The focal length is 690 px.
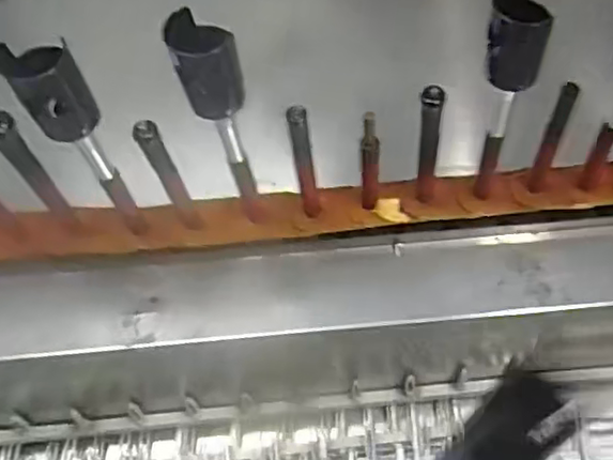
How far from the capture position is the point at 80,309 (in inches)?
25.57

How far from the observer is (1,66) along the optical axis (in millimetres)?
436

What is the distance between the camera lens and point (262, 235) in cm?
63.6

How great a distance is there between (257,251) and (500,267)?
22.8cm

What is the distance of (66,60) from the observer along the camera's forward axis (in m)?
0.448

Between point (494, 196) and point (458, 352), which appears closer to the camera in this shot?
point (494, 196)

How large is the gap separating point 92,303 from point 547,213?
0.421m

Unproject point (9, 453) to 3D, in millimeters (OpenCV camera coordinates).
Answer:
(-295, 225, 724)

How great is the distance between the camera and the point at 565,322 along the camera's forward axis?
710 mm

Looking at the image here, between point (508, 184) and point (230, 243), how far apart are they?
258mm

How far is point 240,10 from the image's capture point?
1091mm

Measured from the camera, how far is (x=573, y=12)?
0.927 m

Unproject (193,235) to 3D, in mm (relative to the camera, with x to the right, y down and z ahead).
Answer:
(-99, 6, 631)

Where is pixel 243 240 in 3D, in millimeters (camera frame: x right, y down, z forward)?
(-55, 10, 636)

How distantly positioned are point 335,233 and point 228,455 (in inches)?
9.59

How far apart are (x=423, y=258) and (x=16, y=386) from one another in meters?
0.452

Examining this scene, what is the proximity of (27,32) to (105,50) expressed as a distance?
0.117 m

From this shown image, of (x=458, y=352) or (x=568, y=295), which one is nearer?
(x=568, y=295)

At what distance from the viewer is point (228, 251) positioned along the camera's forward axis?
0.643 meters

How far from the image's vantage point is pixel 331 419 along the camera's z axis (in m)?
0.714
